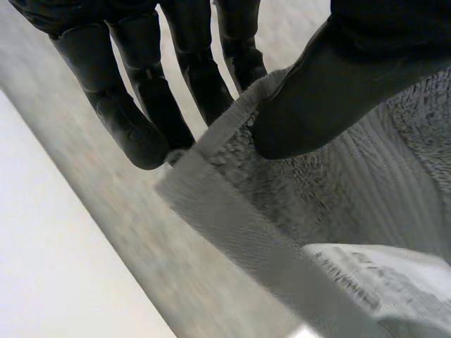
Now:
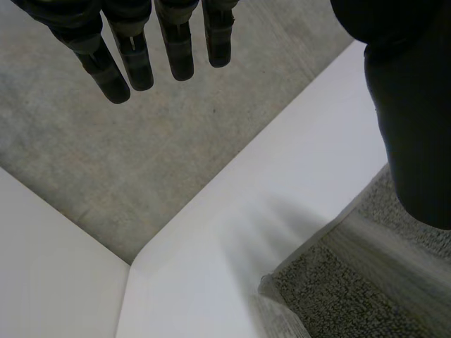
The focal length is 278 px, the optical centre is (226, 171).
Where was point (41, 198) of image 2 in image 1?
[164, 321]
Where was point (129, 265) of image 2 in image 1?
out of view
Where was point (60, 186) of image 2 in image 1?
[178, 311]
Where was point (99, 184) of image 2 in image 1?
[208, 314]
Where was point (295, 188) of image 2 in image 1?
out of view
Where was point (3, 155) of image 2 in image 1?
[145, 280]
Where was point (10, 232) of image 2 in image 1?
out of view
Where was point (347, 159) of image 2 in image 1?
out of view
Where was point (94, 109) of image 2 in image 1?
[216, 252]
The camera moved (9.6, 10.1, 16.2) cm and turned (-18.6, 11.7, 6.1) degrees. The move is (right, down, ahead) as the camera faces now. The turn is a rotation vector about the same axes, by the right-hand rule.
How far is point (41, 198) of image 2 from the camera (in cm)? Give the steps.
Match in image 1: (164, 321)
Lens distortion: small
Corrected for the turn = (164, 321) rotated by (18.6, -11.7, -6.1) degrees = (123, 232)
Disparity in x = 123 − 41 = 82 px
Pixels from centre = 123 − 226 = -103 px
Depth = (focal length × move right − pixels from centre × move ahead) / disparity = (278 × 9.6 − (-103) × 16.2) / 82 = (2668.8 − (-1668.6)) / 82 = 4337.4 / 82 = 52.9 cm
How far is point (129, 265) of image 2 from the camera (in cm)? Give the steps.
Match in image 1: out of view, so can't triangulate
Estimated depth ≈ 60.1 cm
